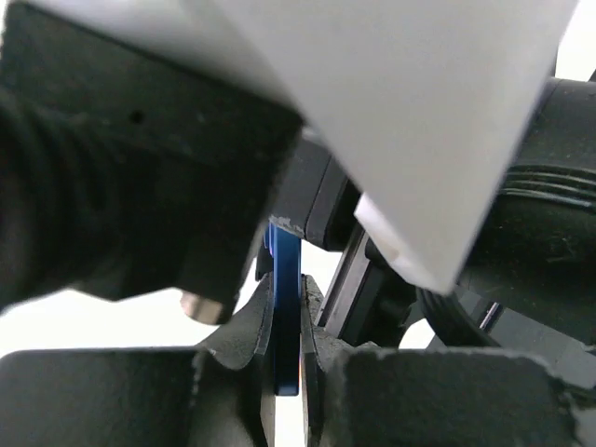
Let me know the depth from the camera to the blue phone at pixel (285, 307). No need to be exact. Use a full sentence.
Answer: The blue phone at pixel (285, 307) is at a depth of 10 centimeters.
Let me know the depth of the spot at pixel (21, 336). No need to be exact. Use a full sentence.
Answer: The spot at pixel (21, 336) is at a depth of 41 centimeters.
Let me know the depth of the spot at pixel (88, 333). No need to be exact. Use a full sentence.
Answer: The spot at pixel (88, 333) is at a depth of 39 centimeters.
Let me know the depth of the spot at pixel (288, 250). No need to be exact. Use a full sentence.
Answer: The spot at pixel (288, 250) is at a depth of 11 centimeters.
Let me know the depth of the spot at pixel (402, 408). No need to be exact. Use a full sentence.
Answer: The spot at pixel (402, 408) is at a depth of 3 centimeters.
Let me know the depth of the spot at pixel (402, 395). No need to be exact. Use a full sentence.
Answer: The spot at pixel (402, 395) is at a depth of 3 centimeters.
